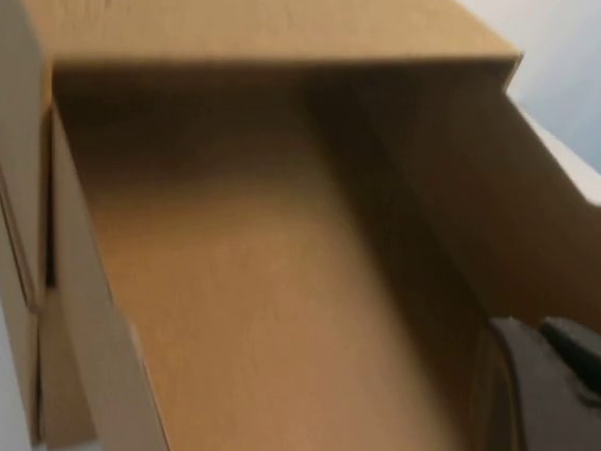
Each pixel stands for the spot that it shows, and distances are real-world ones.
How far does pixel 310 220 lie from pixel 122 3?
6.72 inches

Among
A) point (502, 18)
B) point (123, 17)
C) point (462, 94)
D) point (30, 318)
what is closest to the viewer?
point (123, 17)

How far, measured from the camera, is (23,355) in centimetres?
39.5

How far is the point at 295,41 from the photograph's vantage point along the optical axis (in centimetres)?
31.7

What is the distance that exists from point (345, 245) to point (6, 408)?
260 millimetres

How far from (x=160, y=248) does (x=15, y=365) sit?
0.593 feet

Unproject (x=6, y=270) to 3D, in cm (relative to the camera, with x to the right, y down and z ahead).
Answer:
(-19.5, 3.0, 42.6)

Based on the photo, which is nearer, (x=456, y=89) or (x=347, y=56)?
(x=347, y=56)

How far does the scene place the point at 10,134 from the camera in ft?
1.146

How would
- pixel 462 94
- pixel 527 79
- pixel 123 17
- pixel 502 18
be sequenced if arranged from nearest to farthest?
pixel 123 17 < pixel 462 94 < pixel 502 18 < pixel 527 79

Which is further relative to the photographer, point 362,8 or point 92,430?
point 92,430

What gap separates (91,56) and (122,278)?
122mm

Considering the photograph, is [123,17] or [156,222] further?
[156,222]

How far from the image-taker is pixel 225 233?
376 millimetres

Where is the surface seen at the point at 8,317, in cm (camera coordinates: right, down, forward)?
(-20.9, 6.6, 46.0)

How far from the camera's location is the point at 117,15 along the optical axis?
29.1cm

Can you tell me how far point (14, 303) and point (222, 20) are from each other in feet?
0.751

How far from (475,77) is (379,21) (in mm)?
75

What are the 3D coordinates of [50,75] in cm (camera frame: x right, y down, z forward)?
(-10.1, -6.1, 26.0)

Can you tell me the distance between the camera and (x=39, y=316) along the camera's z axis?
344mm

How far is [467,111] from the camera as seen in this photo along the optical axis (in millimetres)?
404

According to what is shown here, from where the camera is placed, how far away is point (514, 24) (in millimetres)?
760

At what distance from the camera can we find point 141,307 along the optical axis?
1.091 feet
